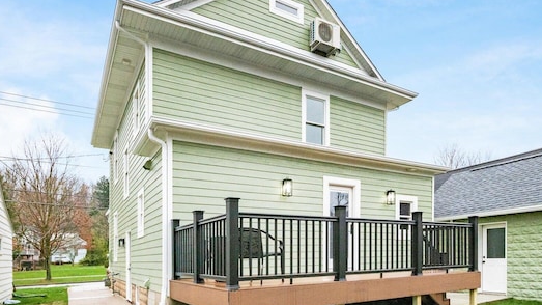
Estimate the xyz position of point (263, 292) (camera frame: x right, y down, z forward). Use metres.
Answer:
(-0.08, 1.59, 4.58)

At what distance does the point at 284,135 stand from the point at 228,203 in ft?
15.0

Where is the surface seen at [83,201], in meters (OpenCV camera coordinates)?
(-12.97, 3.40, 27.80)

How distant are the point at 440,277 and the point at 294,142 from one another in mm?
3328

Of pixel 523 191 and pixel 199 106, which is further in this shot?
pixel 523 191

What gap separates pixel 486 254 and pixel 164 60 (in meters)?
9.94

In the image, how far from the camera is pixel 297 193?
7.66 metres

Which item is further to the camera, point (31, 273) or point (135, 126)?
point (31, 273)

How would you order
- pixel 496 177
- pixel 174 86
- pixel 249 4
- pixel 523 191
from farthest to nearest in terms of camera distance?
pixel 496 177
pixel 523 191
pixel 249 4
pixel 174 86

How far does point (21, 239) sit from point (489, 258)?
74.3 feet

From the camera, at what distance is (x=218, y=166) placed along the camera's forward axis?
6768mm

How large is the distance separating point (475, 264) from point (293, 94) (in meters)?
4.99

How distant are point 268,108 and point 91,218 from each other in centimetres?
2741

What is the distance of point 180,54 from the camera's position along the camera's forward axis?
774 cm

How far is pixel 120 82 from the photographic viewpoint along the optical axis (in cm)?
973

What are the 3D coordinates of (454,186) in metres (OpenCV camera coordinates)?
(6.61, 1.21, 14.40)

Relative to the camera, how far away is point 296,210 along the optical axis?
764 centimetres

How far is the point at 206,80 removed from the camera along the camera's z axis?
8039mm

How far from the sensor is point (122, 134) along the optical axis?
38.3 ft

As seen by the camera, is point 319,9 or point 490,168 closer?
point 319,9

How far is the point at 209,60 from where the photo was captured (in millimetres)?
8125

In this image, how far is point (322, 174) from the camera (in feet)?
26.3

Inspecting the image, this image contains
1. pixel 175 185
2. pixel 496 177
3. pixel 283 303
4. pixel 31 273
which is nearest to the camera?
pixel 283 303
